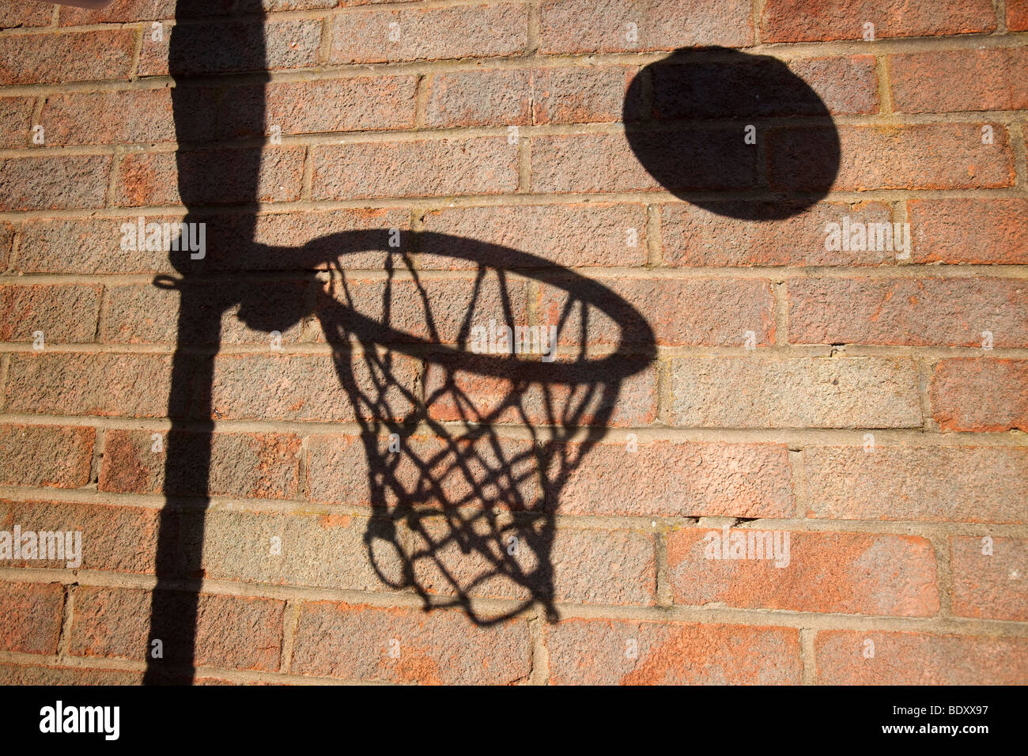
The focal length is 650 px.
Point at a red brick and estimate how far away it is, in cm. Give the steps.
Position in the image: (811, 573)
Edges: (671, 568), (935, 577)
Size in the image = sqrt((935 - 671)**2 + (577 - 568)**2) = 264 px
Actual size ~ 21.3 cm
Depth = focal length * actual size / size in the image = 650 * 21.3 / 264 = 52.4 cm
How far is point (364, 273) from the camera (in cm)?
58.6
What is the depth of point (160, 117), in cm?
63.1
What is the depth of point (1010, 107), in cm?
55.2
